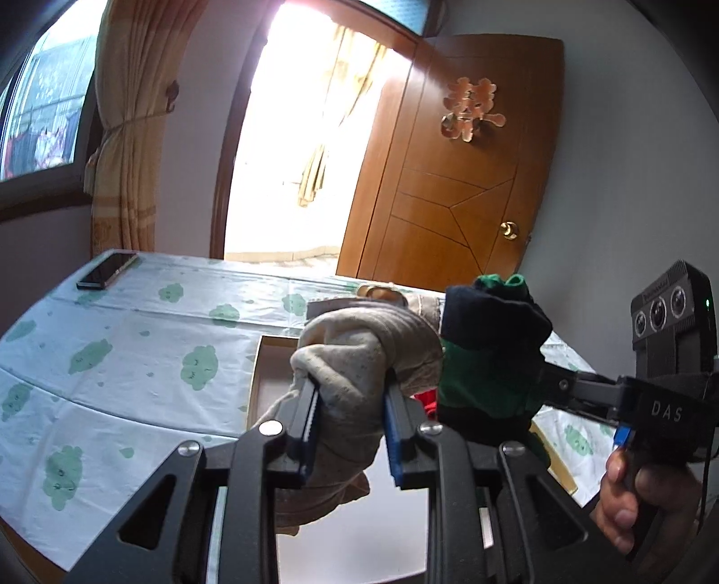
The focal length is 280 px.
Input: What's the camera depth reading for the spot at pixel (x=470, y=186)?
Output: 909mm.
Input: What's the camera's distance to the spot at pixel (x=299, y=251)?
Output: 2692mm.
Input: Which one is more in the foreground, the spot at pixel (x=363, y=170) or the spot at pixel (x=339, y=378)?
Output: The spot at pixel (x=339, y=378).
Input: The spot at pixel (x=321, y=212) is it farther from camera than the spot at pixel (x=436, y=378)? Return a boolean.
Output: True
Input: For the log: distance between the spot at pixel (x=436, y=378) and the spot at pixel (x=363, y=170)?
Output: 1401mm.
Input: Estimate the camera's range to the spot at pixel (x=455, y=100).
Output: 852mm.
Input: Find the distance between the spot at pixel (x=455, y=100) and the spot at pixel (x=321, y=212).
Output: 1920mm.
